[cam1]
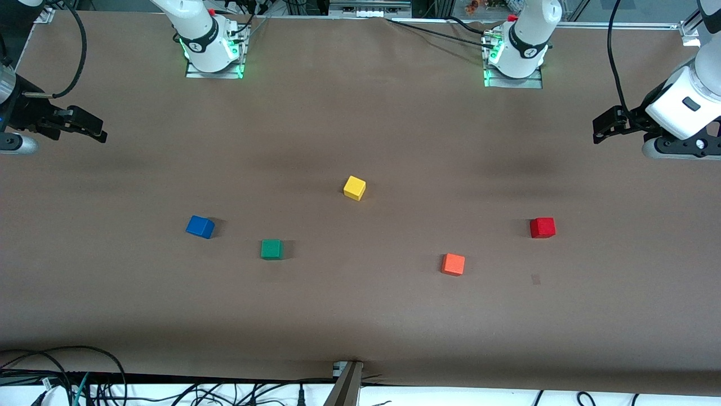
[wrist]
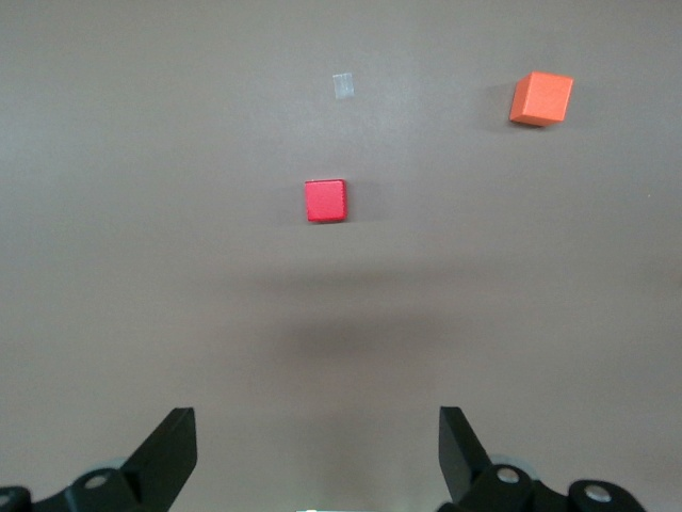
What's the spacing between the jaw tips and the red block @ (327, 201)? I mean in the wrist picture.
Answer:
Approx. 14.7 inches
